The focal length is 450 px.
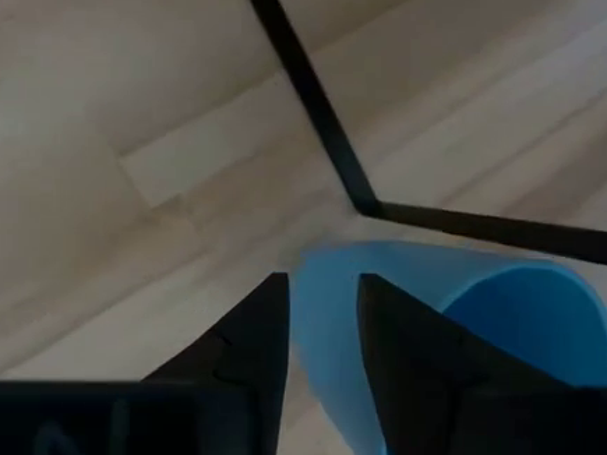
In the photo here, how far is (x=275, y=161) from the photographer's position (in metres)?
0.183

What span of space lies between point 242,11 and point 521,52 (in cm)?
14.2

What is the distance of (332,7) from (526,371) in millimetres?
164

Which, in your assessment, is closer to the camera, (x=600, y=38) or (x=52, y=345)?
(x=52, y=345)

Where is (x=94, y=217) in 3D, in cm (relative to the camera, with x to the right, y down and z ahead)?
(-7.6, -0.4, 16.0)

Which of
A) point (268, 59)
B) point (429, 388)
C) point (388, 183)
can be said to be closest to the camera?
point (429, 388)

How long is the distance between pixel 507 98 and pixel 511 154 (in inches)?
1.09

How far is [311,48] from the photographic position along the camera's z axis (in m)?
0.183

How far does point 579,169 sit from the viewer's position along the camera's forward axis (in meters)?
0.250

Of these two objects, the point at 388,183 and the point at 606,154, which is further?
the point at 606,154

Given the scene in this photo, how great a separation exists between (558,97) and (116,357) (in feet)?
0.806

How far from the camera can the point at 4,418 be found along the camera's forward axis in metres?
0.034

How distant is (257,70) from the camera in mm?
176

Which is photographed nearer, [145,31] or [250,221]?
[145,31]

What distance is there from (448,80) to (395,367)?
0.166m

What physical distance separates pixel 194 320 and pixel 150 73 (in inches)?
3.76

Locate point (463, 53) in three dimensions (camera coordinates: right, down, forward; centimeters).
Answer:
(7.5, -8.1, 21.2)

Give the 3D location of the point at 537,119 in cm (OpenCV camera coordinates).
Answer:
(12.0, -5.6, 23.4)

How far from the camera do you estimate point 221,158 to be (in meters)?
0.175

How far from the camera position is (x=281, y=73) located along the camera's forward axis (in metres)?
0.179

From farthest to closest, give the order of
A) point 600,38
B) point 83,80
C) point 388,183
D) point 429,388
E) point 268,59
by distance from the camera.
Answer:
point 600,38
point 388,183
point 268,59
point 83,80
point 429,388

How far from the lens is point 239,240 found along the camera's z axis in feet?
0.597

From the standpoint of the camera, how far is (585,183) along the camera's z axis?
0.832 feet
